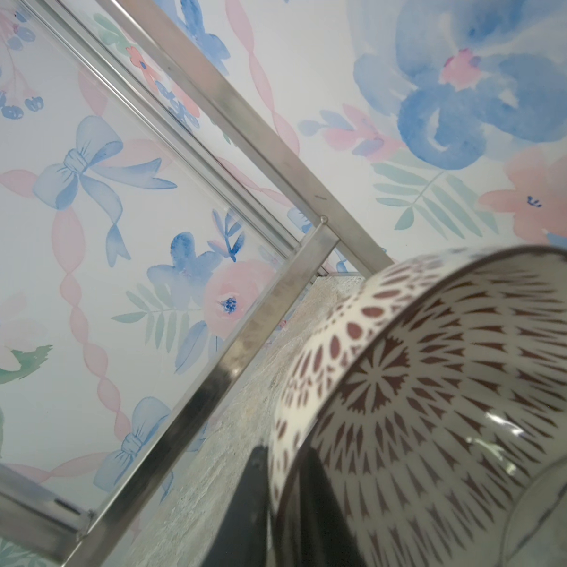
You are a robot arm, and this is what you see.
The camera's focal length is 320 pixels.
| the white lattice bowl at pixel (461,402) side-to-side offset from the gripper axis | 73 mm right |
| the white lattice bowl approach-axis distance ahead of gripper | 38 mm |
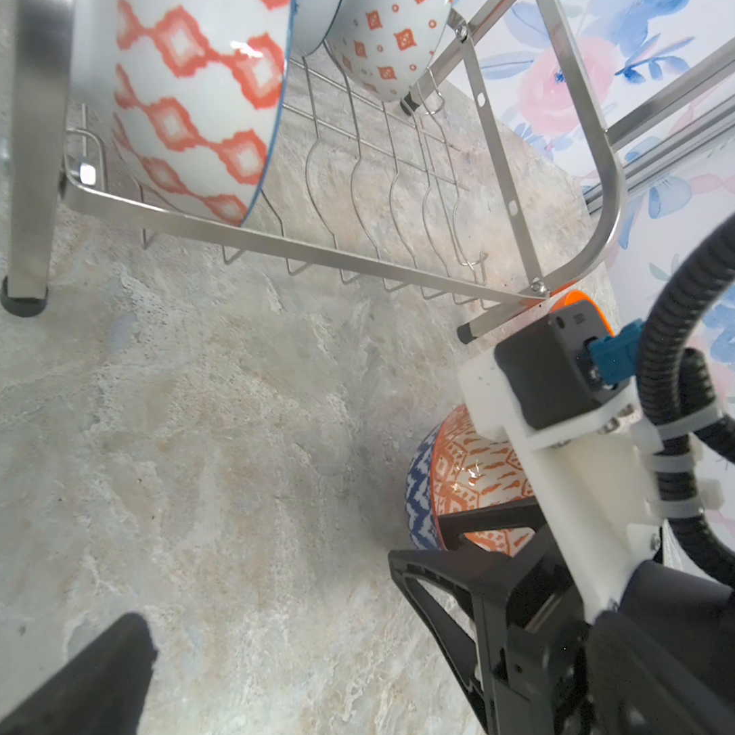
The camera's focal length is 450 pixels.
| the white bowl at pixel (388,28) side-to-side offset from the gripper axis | 10 mm right |
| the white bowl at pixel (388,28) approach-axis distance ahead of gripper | 250 mm |
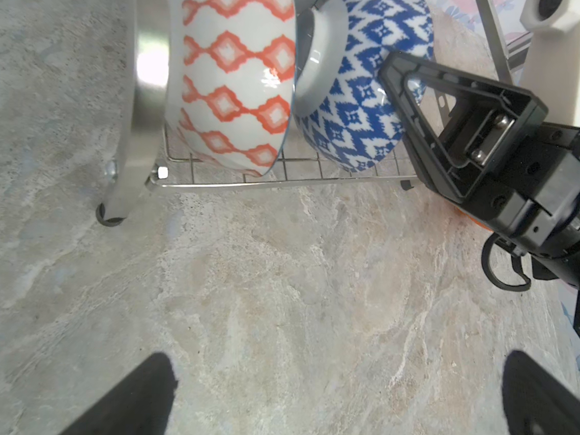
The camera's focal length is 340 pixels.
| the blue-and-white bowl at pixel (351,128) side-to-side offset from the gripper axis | 7 mm right |
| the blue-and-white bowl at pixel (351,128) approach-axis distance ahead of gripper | 120 mm |
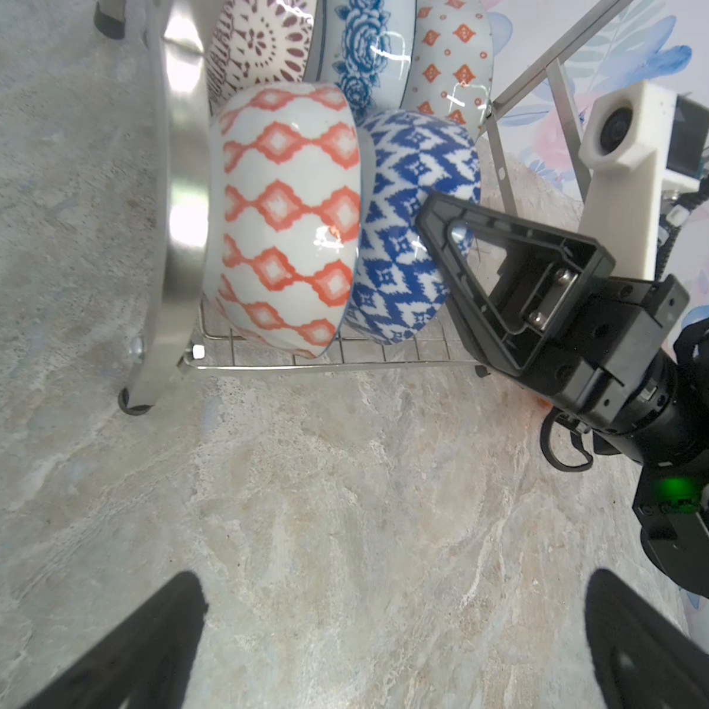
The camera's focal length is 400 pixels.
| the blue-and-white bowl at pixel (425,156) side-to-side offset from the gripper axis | 13 mm right |
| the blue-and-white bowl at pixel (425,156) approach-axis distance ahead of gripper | 128 mm |
